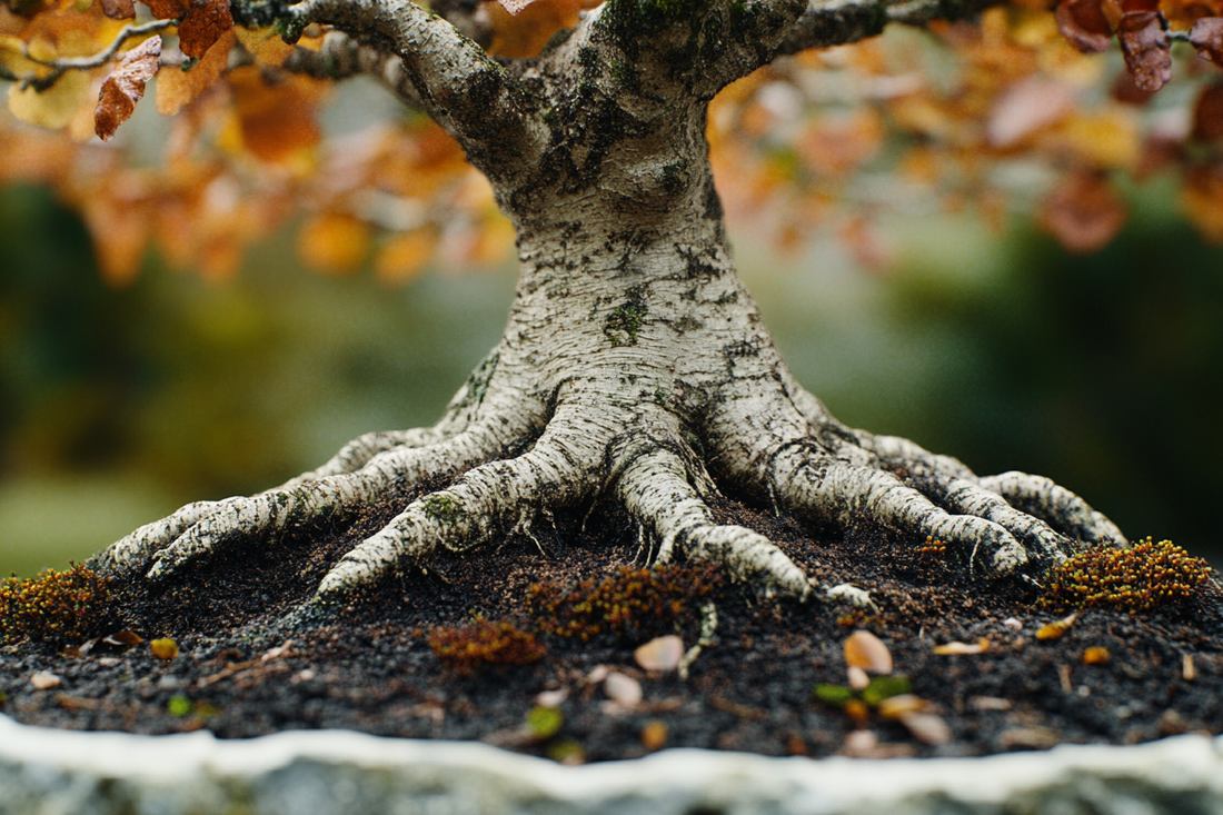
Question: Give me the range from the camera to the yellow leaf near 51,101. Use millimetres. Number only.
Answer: 247

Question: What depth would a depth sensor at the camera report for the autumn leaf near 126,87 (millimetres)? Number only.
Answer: 202

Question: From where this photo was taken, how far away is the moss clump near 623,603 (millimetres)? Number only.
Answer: 198

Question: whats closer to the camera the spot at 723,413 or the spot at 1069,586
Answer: spot at 1069,586

